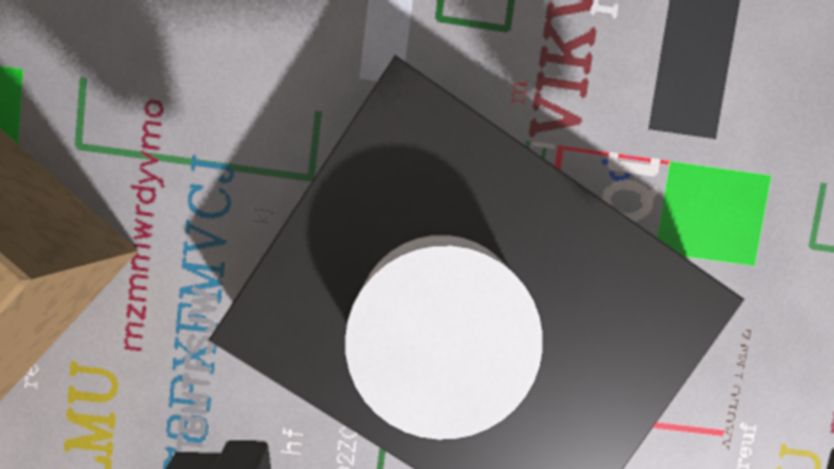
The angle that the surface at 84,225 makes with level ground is 90°.
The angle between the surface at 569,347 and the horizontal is 0°.
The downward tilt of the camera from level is 85°.
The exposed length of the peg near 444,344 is 2.0 cm.
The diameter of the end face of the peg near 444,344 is 3.2 cm.
